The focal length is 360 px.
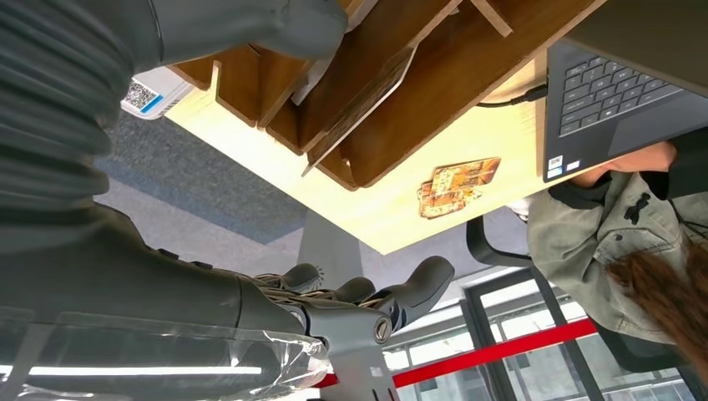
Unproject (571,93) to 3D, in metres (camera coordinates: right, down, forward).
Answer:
(0.201, -0.103, 0.329)

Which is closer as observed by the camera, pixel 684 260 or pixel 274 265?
pixel 684 260

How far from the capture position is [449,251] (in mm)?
2417

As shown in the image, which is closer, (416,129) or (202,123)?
(416,129)

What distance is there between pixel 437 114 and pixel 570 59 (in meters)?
0.218

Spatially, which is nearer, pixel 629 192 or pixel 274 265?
pixel 629 192

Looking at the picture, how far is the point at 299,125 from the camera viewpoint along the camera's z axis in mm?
183

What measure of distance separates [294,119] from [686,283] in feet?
2.827

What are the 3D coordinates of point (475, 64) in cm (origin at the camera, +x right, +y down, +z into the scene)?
(4.9, -5.6, 14.3)

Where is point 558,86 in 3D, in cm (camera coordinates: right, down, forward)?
(18.5, -10.7, 32.0)

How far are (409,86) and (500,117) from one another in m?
0.230

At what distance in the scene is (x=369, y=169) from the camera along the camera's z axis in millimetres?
180

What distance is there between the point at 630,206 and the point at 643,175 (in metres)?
0.063

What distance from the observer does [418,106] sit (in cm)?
16.2

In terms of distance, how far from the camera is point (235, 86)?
0.174 meters

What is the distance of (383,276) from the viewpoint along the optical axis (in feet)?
8.733

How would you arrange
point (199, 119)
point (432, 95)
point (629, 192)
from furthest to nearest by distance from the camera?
point (629, 192) → point (199, 119) → point (432, 95)

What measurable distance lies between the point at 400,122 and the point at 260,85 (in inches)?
2.91

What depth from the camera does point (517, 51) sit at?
0.129 m

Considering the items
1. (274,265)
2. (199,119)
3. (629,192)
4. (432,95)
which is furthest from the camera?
(274,265)

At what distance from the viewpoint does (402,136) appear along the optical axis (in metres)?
0.166

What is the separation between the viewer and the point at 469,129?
14.61 inches

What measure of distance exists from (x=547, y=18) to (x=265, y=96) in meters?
0.121
